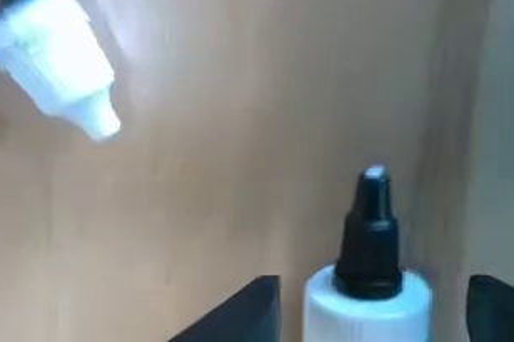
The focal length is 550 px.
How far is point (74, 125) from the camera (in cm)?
11.0
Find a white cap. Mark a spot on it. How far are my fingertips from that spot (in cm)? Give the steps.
Where the fingertips would meet: pixel (389, 306), depth ≈ 10.9 cm
White cap: pixel (364, 334), depth ≈ 9.5 cm
Forward = object depth − fingertip depth = 9.5 − 10.9 = -1.4 cm
Right of the fingertips ≈ -0.6 cm
Down from the fingertips ≈ 0.3 cm
Total distance = √(forward² + right² + down²) = √((-1.4)² + (-0.6)² + 0.3²) = 1.6 cm
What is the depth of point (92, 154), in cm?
11.3
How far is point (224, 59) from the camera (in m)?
0.112
